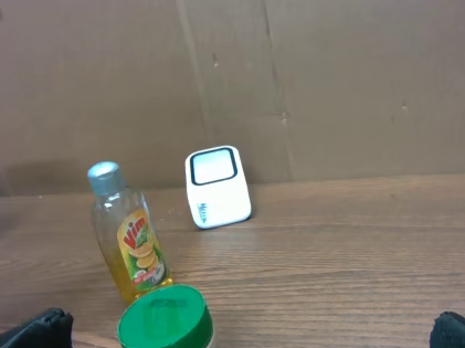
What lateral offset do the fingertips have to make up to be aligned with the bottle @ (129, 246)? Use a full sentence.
Centering the tool tip on the bottle @ (129, 246) calls for a sideways translation of 13.8 centimeters left.
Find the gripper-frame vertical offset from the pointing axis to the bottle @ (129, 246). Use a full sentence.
The up/down move of the end effector in its own frame that lines it up with the bottle @ (129, 246) is 13.0 centimeters down.
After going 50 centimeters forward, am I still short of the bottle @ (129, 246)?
Nope
